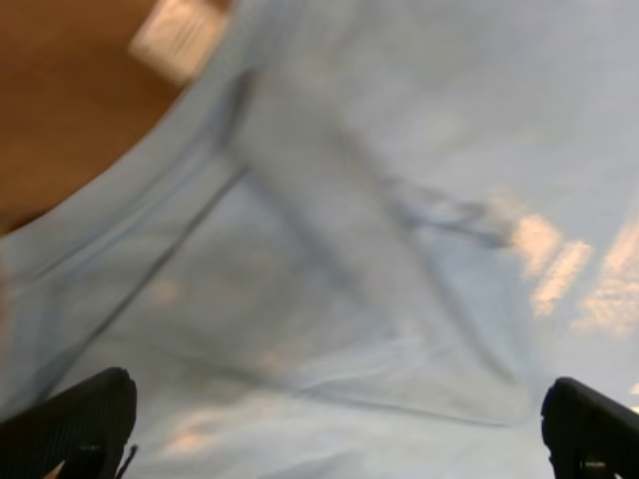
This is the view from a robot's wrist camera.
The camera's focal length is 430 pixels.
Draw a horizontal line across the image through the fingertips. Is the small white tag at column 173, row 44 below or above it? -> Above.
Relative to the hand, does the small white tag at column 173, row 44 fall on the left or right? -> Left.
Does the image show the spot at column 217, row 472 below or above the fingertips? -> Below.
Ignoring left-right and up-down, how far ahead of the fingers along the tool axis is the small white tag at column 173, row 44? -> Roughly 111 mm.
